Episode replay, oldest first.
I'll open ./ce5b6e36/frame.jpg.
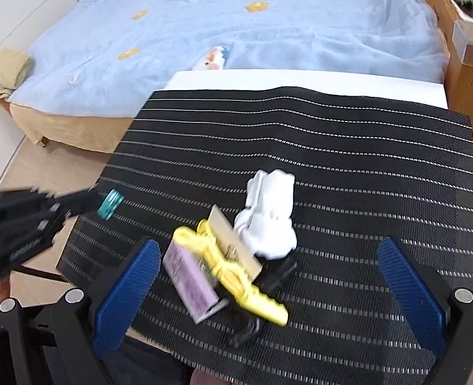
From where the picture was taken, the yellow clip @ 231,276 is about 19.3 centimetres away.
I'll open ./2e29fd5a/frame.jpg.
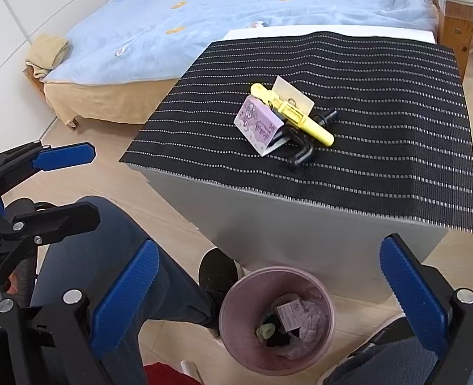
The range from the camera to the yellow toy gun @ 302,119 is 25.5 centimetres.
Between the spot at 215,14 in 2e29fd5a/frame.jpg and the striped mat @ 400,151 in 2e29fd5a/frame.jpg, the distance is 76.6 centimetres.
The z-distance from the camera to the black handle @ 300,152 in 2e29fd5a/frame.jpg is 25.8 centimetres.
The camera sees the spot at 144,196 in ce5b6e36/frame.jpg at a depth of 29.7 centimetres.
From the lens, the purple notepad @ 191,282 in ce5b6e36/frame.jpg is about 20.3 centimetres away.
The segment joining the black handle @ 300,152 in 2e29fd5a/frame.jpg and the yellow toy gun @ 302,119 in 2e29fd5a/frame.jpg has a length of 3.3 centimetres.
